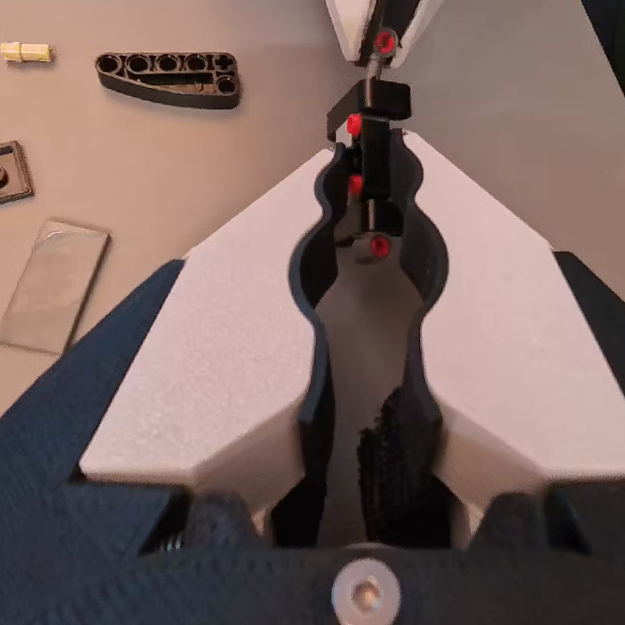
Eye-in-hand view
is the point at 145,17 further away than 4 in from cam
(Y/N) Y
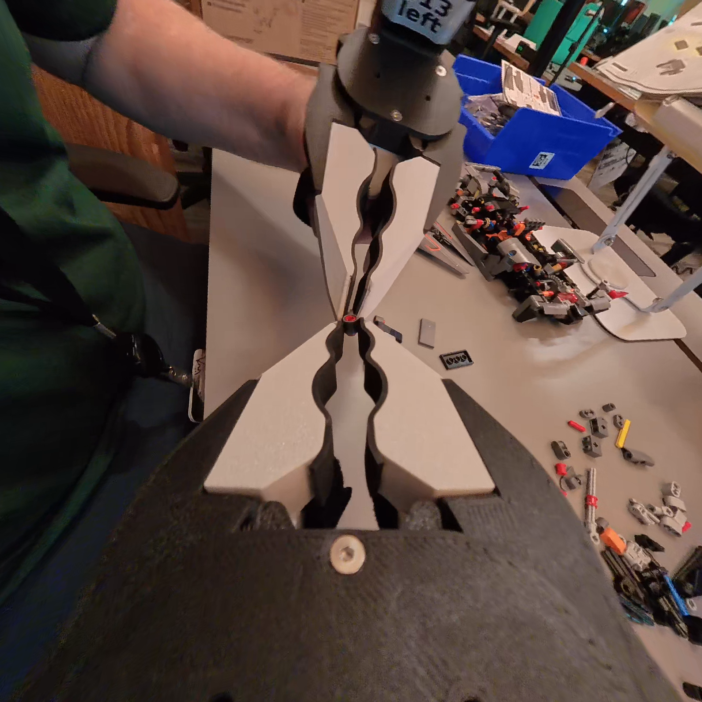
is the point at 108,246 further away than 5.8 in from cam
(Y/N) Y
